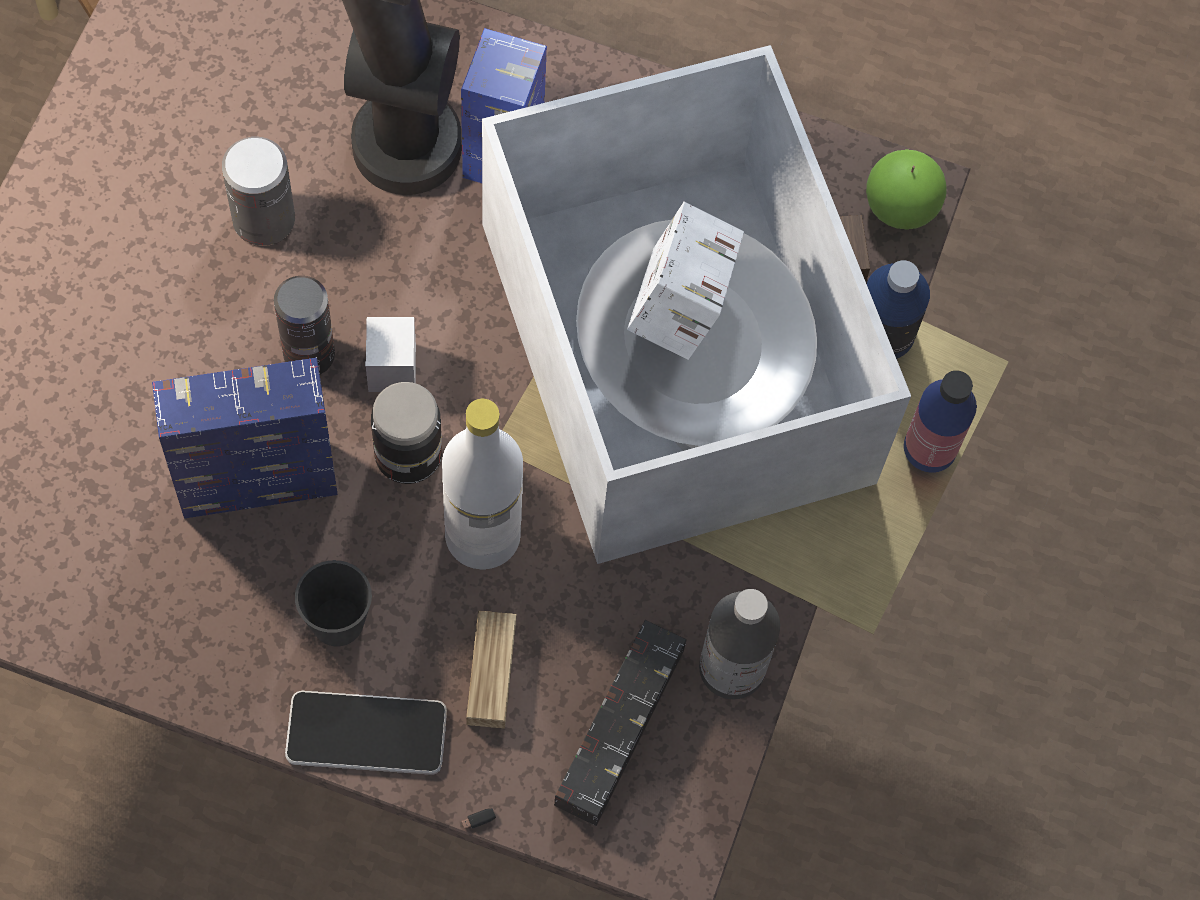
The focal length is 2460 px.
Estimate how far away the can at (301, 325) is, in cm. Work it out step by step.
True span ≈ 5.1 cm
Endpoints: (278, 328), (330, 322)
Apparent span = √((330 - 278)² + (328 - 322)²) = 52 px
Depth = focal length × true span / apparent span = 2460 × 5.1 / 52 = 241.3 cm
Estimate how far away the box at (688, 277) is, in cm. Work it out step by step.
True span ≈ 14.1 cm
Endpoints: (655, 343), (718, 219)
Apparent span = √((718 - 655)² + (343 - 219)²) = 139 px
Depth = focal length × true span / apparent span = 2460 × 14.1 / 139 = 249.5 cm
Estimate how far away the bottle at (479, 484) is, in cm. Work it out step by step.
True span ≈ 7.4 cm
Endpoints: (443, 484), (522, 484)
Apparent span = 522 - 443 = 79 px
Depth = focal length × true span / apparent span = 2460 × 7.4 / 79 = 230.4 cm
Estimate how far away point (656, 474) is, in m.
2.286
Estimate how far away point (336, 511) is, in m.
2.476
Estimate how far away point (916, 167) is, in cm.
257.0
